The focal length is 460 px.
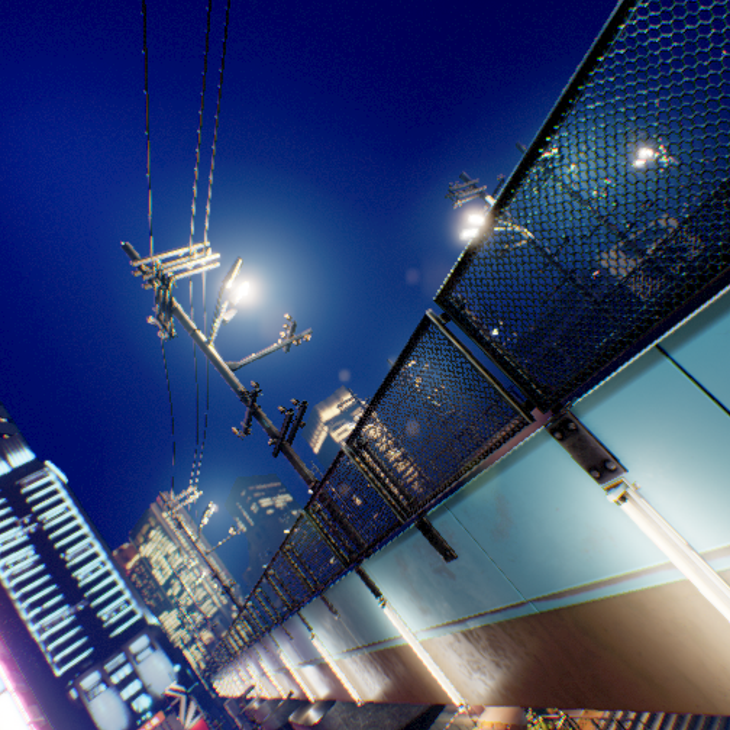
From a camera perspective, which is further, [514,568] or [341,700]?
[341,700]

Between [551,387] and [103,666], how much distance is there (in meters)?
90.3

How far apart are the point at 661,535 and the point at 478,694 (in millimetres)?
4601

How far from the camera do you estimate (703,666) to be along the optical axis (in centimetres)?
331

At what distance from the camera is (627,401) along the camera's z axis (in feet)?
9.58

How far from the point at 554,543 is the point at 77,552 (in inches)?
3669

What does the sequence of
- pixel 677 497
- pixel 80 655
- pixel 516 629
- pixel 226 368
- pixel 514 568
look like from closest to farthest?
pixel 677 497, pixel 514 568, pixel 516 629, pixel 226 368, pixel 80 655

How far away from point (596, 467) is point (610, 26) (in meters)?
2.55

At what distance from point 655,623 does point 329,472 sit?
12.9ft

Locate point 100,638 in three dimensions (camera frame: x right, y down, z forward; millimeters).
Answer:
(-41545, 43278, 70743)

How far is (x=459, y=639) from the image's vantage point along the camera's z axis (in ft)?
19.2

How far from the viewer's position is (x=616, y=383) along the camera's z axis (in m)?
2.93

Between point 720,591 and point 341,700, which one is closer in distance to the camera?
point 720,591

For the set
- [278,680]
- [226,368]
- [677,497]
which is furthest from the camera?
[278,680]

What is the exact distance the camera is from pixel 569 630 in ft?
13.9

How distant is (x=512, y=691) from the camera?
5444 millimetres

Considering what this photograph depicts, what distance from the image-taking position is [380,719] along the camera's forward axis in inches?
492

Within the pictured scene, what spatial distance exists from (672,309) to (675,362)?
1.23ft

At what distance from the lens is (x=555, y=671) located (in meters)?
4.64

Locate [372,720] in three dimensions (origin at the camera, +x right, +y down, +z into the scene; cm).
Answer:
(24, 1014, 1242)

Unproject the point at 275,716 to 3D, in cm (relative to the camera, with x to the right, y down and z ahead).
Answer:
(-459, 1827, 2278)

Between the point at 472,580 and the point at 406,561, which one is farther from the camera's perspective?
the point at 406,561

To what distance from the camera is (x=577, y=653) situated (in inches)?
169
